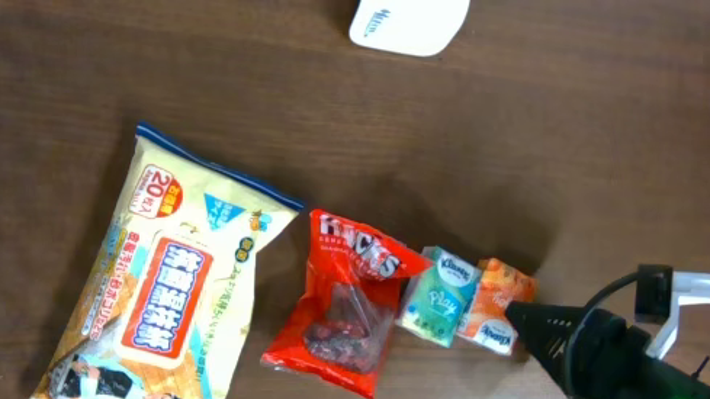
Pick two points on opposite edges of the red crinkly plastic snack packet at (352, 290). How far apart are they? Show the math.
Real size: about 12.3 cm
Endpoints: (323, 377), (374, 229)
Size in the image = sqrt((374 - 323)^2 + (377 - 229)^2) = 157 px
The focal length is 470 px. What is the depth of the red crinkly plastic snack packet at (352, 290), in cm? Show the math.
Distance = focal length * real size / size in the image = 470 * 12.3 / 157 = 36.8 cm
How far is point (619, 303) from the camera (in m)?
0.487
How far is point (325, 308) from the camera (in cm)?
36.4
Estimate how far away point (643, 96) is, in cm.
50.3
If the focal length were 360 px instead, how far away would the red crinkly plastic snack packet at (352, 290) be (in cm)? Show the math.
Distance = focal length * real size / size in the image = 360 * 12.3 / 157 = 28.2 cm
